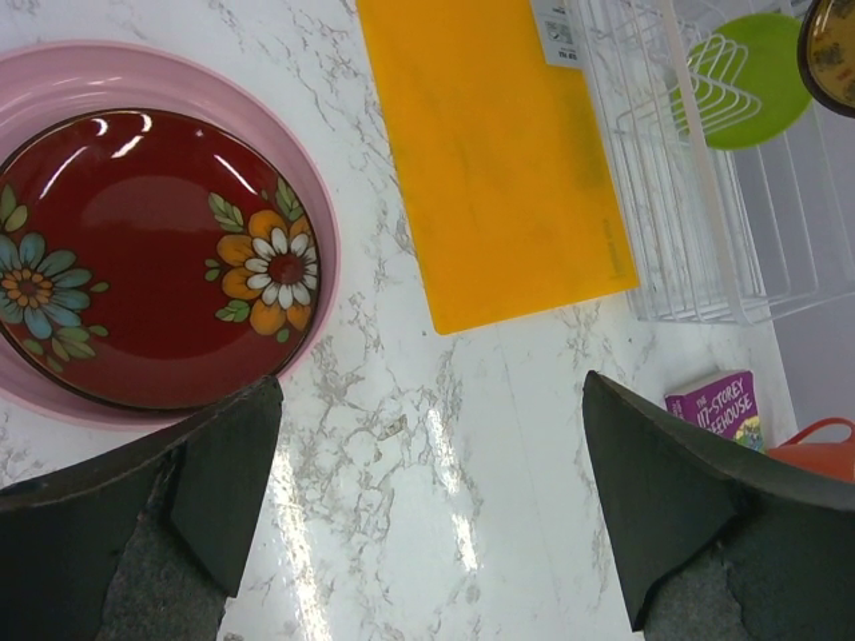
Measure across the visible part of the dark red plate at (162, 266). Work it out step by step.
Physical size ≈ 15.5 cm
Edge pixels: (160, 111), (160, 409)
Apparent size = 409 - 111 = 298 px
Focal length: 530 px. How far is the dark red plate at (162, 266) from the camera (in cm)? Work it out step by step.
Distance = focal length · physical size / apparent size = 530 · 15.5 / 298 = 27.6 cm
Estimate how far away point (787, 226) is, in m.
0.759
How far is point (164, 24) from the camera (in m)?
0.307
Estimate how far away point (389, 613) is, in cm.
33.2
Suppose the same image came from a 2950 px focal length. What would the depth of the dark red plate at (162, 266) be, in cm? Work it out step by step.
Distance = focal length · physical size / apparent size = 2950 · 15.5 / 298 = 153.4 cm
